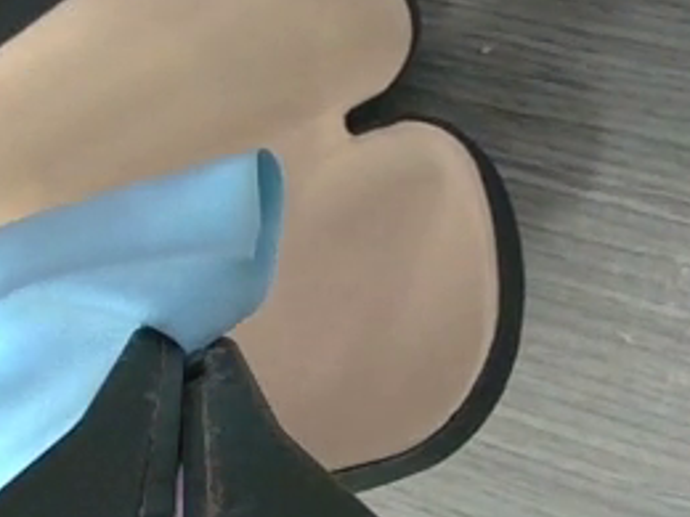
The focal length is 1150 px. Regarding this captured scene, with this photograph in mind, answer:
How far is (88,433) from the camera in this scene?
10.2 cm

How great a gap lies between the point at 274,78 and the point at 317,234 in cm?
2.6

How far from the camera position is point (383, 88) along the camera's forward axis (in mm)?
192

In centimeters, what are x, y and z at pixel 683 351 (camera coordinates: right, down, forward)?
(5.6, 1.5, 20.2)

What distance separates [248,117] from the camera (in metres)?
0.19

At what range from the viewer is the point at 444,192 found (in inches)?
7.19

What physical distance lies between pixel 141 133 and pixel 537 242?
7.1 centimetres

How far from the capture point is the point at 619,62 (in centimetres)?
18.5

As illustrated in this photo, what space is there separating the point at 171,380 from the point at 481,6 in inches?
3.84

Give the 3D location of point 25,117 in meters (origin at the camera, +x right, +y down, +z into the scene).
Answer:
(-0.050, -0.022, 0.174)

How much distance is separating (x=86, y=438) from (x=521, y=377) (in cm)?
12.7

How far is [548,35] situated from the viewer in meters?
0.19

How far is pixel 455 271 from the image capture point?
17.6 cm

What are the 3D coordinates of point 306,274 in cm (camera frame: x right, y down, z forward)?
(-0.6, 0.2, 17.9)

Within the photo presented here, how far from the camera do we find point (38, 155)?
0.591ft

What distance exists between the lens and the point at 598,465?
21.7 cm
